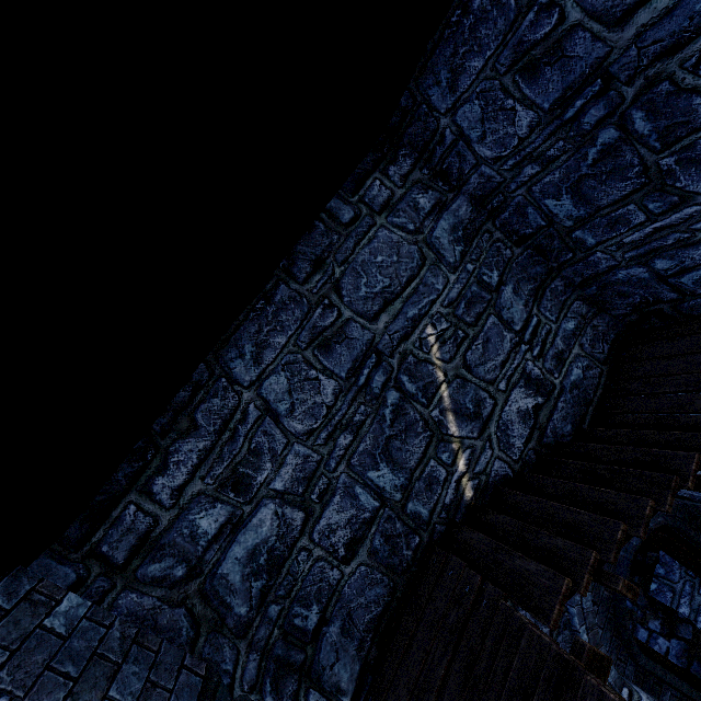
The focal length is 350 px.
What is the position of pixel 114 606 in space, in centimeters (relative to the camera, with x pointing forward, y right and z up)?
(285, -192, -208)

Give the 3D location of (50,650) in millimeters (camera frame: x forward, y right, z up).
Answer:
(2115, -1808, -1808)

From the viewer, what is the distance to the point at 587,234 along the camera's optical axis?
15.0ft

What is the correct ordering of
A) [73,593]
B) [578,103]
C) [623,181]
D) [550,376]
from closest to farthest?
1. [73,593]
2. [578,103]
3. [623,181]
4. [550,376]

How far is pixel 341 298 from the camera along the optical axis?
4250 mm

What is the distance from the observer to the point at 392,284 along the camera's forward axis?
176 inches

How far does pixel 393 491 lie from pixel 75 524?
3.08m

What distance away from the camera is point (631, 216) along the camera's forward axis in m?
4.09

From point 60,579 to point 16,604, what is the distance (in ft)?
2.05

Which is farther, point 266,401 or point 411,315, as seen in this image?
point 411,315

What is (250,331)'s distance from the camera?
3879 mm

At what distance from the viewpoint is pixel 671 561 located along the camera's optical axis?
719 cm

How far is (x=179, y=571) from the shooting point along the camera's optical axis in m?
3.29

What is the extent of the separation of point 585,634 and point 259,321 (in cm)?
548

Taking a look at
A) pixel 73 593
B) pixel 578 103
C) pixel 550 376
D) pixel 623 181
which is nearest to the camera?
pixel 73 593

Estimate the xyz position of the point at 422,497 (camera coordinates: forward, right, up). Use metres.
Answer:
(4.11, 0.84, -1.73)

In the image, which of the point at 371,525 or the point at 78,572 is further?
the point at 371,525

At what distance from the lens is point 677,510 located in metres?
5.82

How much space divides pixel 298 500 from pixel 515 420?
2.97 metres

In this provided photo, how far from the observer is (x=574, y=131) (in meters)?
3.70

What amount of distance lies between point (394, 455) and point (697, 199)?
4.16m

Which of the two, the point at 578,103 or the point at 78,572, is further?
the point at 578,103

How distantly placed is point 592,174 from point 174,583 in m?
6.03
